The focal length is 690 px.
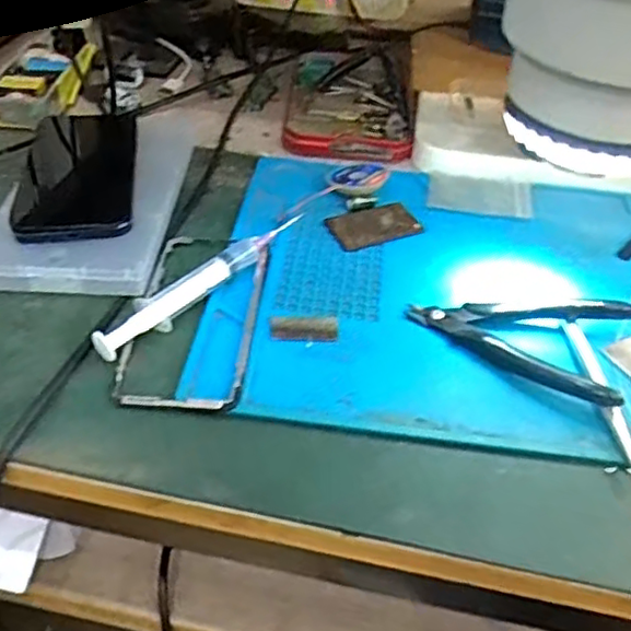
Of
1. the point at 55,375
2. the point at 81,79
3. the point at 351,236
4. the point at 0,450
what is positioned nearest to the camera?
the point at 0,450

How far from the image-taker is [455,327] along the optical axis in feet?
1.29

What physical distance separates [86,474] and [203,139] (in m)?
0.31

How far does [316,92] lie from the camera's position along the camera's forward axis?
621 mm

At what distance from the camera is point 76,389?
35.2cm

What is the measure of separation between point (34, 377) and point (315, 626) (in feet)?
0.72

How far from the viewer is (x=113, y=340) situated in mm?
365

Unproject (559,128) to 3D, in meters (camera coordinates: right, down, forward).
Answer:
(0.109, -0.083, 0.308)

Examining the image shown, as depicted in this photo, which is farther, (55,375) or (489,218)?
(489,218)

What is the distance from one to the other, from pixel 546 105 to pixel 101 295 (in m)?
0.26

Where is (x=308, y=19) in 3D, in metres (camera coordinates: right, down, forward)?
(-0.007, -0.305, 0.703)

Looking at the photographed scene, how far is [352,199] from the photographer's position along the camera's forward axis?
1.573 ft

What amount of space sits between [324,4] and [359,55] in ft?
0.34

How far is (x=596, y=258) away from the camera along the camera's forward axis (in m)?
0.46

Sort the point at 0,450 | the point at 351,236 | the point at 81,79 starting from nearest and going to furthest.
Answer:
the point at 0,450 < the point at 351,236 < the point at 81,79

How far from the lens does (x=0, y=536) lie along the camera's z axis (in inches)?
15.68

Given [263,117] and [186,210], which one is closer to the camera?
[186,210]

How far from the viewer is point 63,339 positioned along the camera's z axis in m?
0.38

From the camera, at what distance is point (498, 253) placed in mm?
461

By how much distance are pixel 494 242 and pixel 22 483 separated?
32.2 cm

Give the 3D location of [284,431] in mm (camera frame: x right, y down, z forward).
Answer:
(-15, 58, 345)

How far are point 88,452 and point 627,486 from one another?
0.26 metres

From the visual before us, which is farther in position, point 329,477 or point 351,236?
point 351,236
